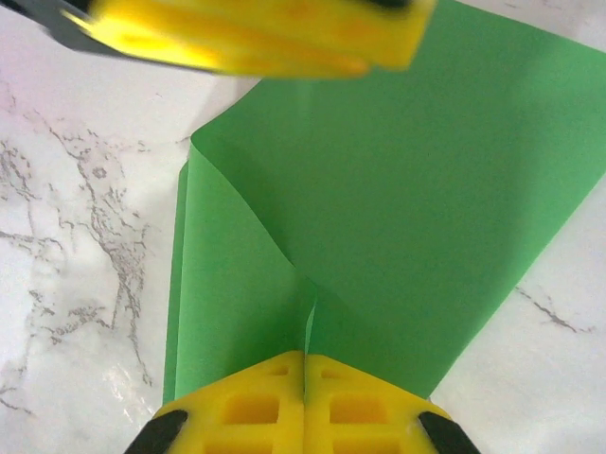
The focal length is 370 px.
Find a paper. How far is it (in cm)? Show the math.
Position in the image: (411, 189)
Opposite edges: (186, 197), (581, 199)
Apparent span = √((581 − 186)² + (199 − 197)²) = 395 px
Actual span ≈ 11.1 cm
Distance from the camera = focal length × actual span / apparent span = 370 × 11.1 / 395 = 10.4 cm
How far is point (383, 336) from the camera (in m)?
0.10
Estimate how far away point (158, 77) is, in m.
0.13
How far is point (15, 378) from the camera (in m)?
0.11
